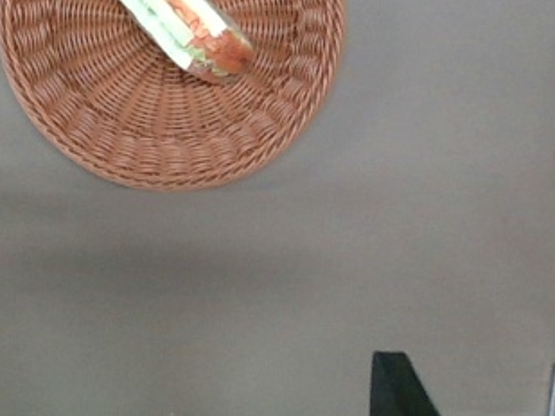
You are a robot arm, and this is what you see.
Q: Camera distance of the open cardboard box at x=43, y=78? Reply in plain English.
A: This photo doesn't show any open cardboard box.
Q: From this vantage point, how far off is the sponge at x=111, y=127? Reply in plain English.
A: This image doesn't seem to have a sponge in it.
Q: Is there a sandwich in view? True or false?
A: true
